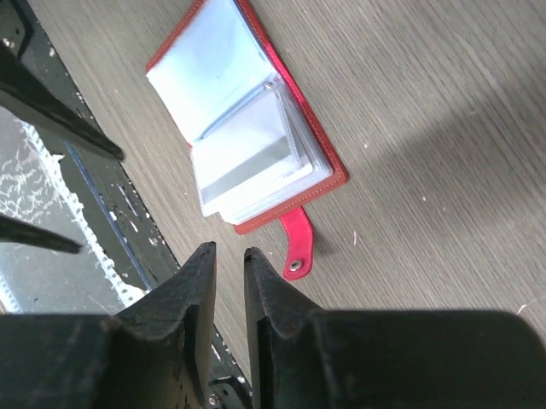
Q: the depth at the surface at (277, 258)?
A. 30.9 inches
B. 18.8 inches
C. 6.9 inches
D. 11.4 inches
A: D
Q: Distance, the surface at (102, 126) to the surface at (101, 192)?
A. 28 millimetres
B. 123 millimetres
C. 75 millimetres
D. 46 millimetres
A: C
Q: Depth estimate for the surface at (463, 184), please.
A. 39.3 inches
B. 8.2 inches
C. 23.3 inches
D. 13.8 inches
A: B
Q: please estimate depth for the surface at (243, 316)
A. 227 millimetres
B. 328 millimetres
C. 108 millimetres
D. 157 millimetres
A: B
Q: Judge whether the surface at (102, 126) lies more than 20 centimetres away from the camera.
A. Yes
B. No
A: A
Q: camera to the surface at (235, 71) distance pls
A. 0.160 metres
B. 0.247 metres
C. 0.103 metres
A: B
